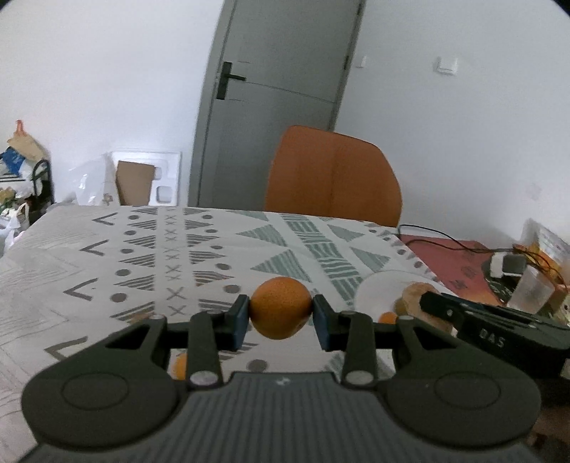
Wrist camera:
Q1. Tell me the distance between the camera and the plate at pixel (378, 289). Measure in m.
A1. 0.312 meters

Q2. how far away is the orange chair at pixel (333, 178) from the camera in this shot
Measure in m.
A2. 0.799 meters

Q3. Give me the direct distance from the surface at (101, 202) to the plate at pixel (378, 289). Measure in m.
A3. 1.436 meters

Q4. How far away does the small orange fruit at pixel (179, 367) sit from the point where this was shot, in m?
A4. 0.179 meters

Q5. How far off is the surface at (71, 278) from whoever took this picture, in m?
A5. 0.234 meters

